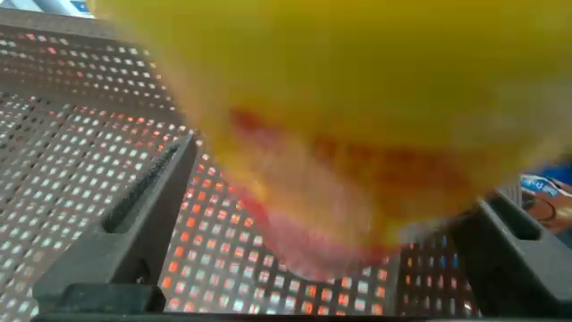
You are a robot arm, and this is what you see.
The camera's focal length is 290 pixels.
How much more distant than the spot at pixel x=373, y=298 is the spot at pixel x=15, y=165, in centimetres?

7.6

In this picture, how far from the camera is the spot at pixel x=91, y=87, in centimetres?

26.5

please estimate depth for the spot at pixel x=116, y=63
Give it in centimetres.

23.4

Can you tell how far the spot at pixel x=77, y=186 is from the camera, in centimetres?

25.0

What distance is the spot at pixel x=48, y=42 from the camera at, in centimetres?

23.9

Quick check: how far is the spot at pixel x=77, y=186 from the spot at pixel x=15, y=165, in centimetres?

7.1

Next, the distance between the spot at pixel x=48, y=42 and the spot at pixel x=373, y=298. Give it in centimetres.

31.7

